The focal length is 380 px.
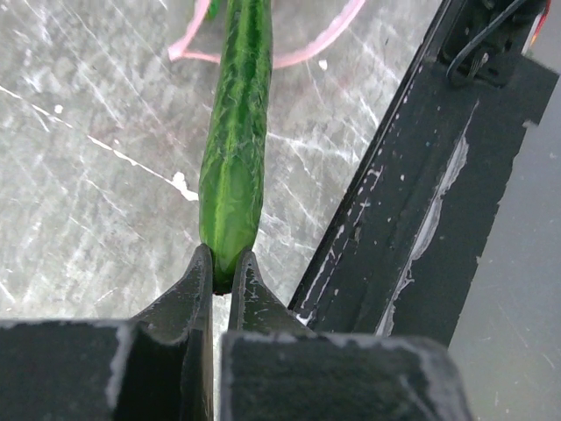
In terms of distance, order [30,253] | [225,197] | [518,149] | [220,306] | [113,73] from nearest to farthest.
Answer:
[220,306] → [225,197] → [30,253] → [113,73] → [518,149]

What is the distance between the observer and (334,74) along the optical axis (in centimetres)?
36.3

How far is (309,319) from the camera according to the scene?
0.301 m

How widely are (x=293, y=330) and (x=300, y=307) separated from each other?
23.3cm

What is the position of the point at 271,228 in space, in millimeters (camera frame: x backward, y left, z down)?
(-316, 8, 15)

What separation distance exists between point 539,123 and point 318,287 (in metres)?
0.266

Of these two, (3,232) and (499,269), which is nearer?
(3,232)

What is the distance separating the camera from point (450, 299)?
318mm

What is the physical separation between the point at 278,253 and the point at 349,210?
0.237 feet

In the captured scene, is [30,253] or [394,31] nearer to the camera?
[30,253]

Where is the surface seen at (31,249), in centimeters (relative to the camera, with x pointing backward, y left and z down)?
(-28.2, 19.8, 3.1)

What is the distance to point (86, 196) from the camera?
0.300 m

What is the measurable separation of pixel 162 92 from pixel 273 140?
0.357ft

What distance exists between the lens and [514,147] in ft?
1.196

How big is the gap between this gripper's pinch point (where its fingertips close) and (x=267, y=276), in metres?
0.162

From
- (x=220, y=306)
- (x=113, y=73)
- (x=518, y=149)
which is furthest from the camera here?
(x=518, y=149)

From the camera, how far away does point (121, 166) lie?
310 mm

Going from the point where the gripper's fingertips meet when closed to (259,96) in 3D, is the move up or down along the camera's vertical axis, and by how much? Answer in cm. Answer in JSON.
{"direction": "up", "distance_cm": 7.5}

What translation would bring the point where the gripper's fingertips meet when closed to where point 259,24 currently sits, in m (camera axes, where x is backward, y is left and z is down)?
(-0.065, -0.008, -0.123)

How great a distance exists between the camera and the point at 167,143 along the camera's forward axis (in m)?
0.322

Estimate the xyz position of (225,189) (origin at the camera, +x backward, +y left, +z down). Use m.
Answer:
(-0.149, 0.022, -0.008)

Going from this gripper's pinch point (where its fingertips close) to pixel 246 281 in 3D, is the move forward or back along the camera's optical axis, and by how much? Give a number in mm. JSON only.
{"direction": "back", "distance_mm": 44}

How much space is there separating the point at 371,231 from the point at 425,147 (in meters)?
0.097

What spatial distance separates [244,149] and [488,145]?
0.287 metres

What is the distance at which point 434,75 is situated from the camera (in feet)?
1.235

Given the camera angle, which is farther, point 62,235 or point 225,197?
point 62,235

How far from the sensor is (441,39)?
0.389 meters
